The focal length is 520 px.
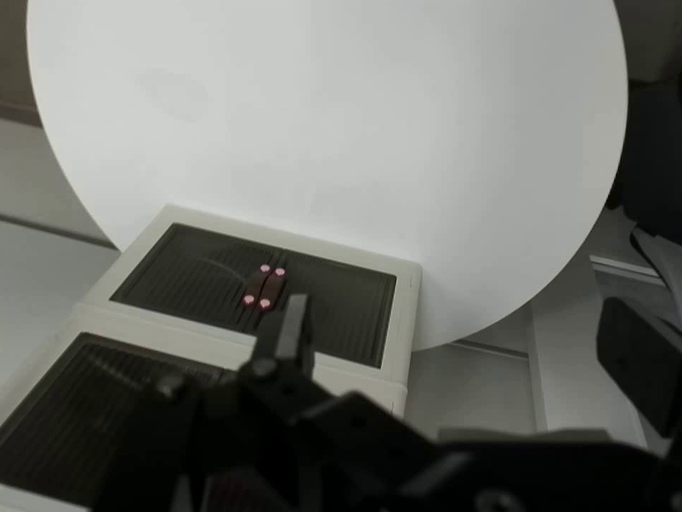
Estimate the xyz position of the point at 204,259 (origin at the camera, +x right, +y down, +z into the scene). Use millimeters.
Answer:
(-219, 6, 848)

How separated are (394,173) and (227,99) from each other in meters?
0.281

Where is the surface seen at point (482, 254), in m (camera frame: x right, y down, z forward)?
(0.244, -0.003, 0.887)

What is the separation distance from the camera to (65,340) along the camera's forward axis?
0.691 metres

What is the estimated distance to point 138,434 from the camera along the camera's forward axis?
0.311 feet

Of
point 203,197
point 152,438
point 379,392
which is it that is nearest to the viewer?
point 152,438

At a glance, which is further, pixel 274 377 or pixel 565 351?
pixel 565 351

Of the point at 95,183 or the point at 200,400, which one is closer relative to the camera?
the point at 200,400

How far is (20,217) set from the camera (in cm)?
126.0

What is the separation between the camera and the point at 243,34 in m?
0.740

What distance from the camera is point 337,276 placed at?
33.42 inches

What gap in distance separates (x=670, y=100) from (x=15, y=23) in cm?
166.3

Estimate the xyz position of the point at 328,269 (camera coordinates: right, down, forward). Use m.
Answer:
(-0.020, 0.023, 0.860)

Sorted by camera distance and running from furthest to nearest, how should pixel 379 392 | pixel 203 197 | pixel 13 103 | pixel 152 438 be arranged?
pixel 13 103, pixel 203 197, pixel 379 392, pixel 152 438

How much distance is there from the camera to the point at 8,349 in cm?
98.6

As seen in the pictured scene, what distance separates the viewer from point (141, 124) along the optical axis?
86.6 cm

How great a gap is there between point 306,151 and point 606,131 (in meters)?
0.443

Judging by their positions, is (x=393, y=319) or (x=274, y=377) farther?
(x=393, y=319)

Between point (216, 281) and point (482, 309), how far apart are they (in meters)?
0.483

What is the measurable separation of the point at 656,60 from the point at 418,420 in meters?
1.071

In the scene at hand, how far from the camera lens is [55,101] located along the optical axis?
88.0 centimetres

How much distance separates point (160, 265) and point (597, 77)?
0.689 m

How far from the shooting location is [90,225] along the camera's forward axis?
1266 mm
